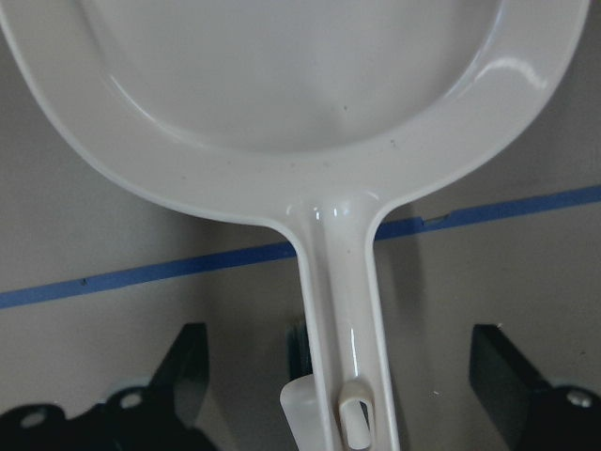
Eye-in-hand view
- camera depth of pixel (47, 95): 6.5 in.
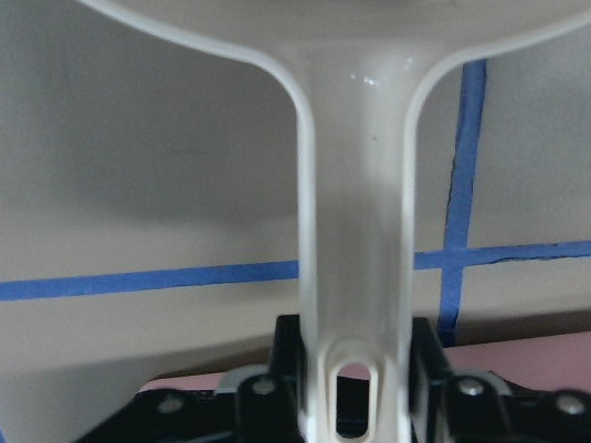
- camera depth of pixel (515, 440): 3.3 in.
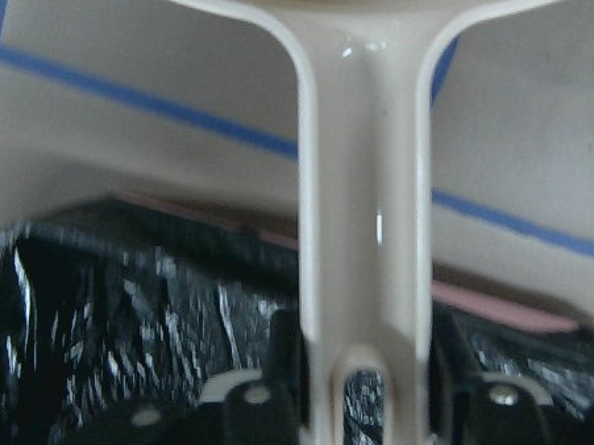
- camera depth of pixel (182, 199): 13.8 in.
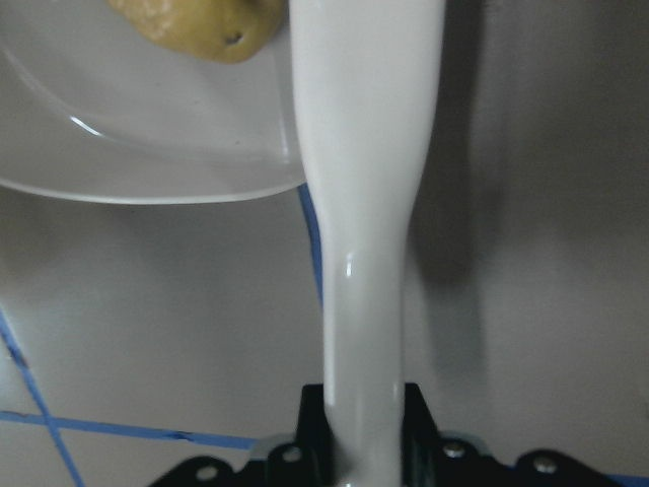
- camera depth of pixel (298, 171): 7.7 in.
